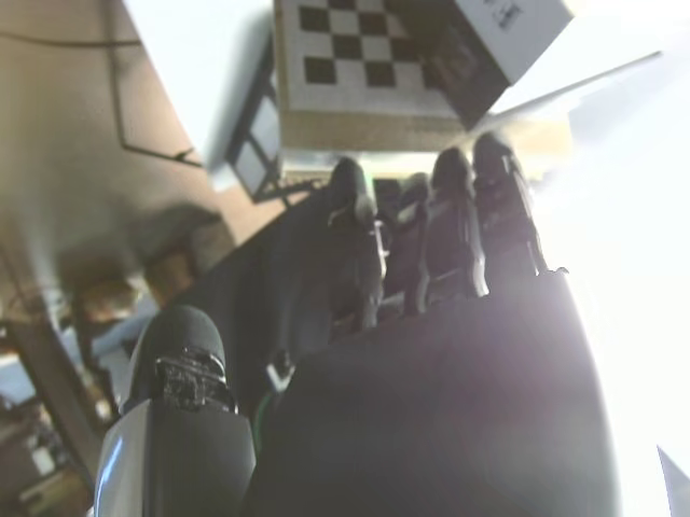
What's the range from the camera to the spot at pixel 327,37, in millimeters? around 180 mm
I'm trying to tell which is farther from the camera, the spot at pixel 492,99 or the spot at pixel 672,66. the spot at pixel 672,66
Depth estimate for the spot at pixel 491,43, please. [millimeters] around 150 mm
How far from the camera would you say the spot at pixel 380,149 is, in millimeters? around 172 mm
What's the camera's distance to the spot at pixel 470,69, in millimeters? around 165 mm
